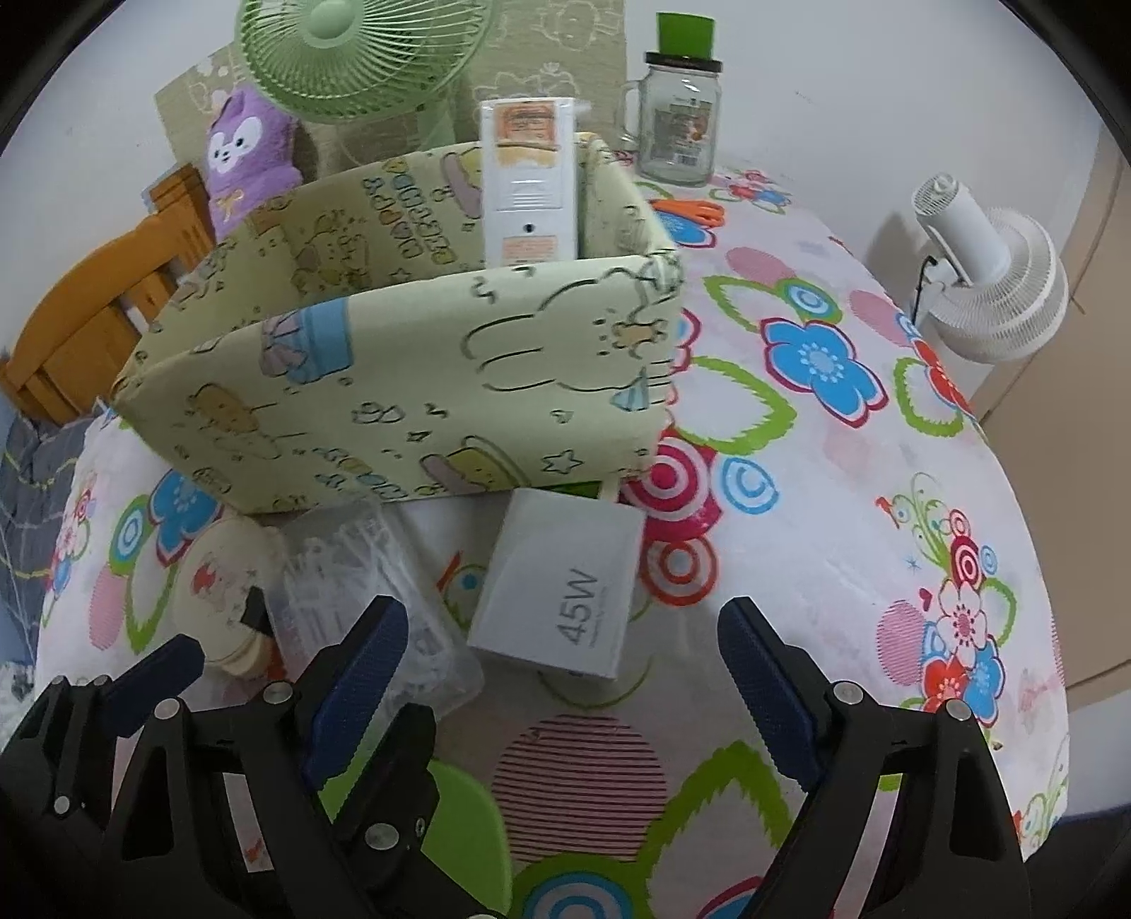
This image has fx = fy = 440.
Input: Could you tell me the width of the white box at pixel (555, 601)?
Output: 0.044 meters.
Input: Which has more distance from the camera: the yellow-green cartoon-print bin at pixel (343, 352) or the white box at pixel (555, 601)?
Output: The white box.
